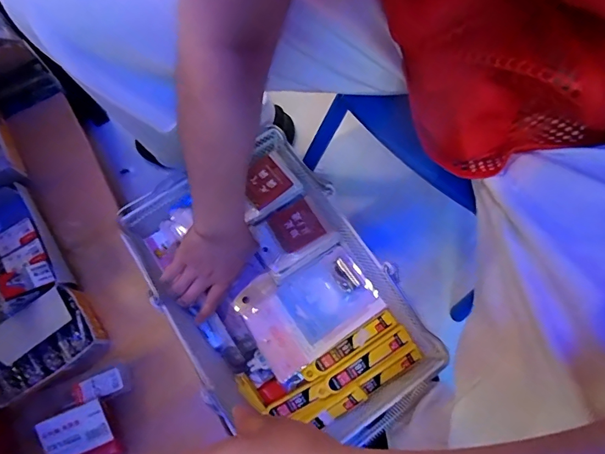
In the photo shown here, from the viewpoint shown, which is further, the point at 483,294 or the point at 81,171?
the point at 81,171

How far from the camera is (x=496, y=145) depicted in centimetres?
36.8

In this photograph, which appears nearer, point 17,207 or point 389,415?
point 389,415

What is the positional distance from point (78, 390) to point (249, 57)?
44.5cm

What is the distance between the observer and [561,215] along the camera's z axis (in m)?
0.30

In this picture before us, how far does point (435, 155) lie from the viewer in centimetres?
40.1

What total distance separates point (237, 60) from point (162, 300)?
315 mm

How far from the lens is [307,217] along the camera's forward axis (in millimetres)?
572

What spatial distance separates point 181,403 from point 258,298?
0.512 ft

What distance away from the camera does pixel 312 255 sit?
56.6 cm

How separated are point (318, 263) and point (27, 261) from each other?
37.2 centimetres

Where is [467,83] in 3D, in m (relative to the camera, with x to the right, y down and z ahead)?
(0.132, -0.115, 0.351)

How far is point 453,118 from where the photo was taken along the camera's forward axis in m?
0.37

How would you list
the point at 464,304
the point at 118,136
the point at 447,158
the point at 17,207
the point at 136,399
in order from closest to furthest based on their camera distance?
the point at 447,158 < the point at 136,399 < the point at 17,207 < the point at 464,304 < the point at 118,136

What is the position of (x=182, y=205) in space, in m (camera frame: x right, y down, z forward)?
(-0.156, -0.028, 0.568)

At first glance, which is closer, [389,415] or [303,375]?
[389,415]

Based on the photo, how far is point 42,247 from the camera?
1.857ft

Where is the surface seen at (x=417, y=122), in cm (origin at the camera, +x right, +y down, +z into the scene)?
(10.5, -9.5, 40.1)

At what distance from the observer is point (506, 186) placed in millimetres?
359

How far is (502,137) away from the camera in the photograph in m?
0.36

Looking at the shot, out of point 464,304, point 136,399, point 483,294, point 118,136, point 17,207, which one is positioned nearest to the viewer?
point 483,294

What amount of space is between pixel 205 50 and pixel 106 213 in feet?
1.40

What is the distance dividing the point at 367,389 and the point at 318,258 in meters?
0.17
